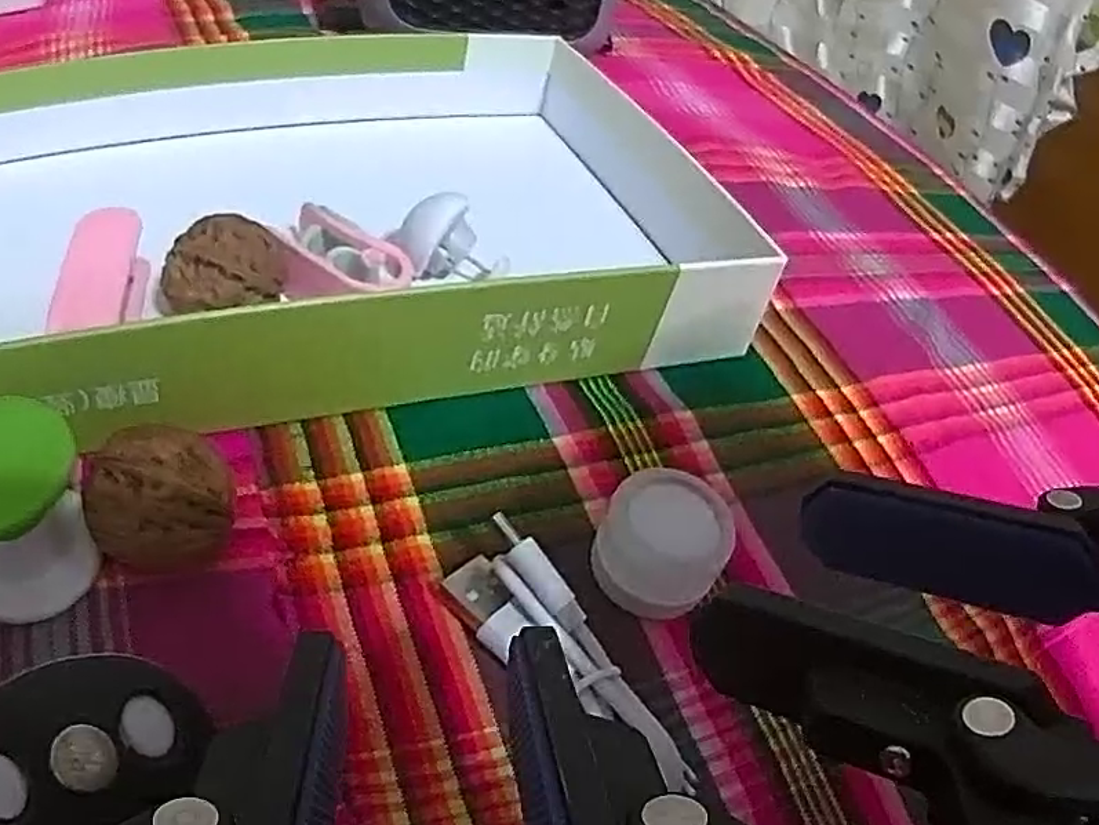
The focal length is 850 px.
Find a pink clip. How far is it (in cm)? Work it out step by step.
Pixel: (337, 257)
Edge pixels: (290, 251), (403, 251)
Span in pixels = 403 - 290 = 113 px
Real span ≈ 2.9 cm
Depth = focal length × real span / span in pixels = 850 × 2.9 / 113 = 21.8 cm
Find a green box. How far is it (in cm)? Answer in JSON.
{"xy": [634, 289], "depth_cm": 19.4}
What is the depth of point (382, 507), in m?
0.180
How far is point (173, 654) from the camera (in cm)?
15.1
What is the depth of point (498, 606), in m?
0.158
